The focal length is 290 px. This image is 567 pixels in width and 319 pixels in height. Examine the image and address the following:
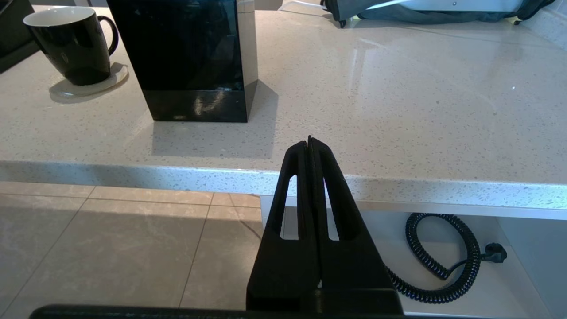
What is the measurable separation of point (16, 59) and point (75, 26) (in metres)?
0.207

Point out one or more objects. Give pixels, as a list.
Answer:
- coiled black cord (442, 270)

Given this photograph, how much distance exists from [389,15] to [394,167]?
498 mm

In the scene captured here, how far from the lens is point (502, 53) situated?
53.6cm

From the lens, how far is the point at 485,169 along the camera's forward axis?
12.39 inches

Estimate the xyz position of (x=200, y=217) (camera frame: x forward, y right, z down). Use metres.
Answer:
(1.293, -0.377, 0.254)

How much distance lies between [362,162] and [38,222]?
1555 mm

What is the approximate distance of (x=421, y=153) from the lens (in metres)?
0.336

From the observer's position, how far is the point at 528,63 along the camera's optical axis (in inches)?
19.97

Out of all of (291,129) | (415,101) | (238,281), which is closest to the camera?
(291,129)

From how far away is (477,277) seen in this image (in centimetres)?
64.1

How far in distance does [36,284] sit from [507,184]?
1.514m

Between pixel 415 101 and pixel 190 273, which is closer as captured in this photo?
pixel 415 101

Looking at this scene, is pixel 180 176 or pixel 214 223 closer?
pixel 180 176

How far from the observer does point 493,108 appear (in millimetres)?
402

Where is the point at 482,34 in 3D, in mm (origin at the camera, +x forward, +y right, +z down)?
(608, 432, -276)

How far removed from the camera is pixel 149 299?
1064 millimetres

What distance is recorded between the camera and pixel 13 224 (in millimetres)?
1271
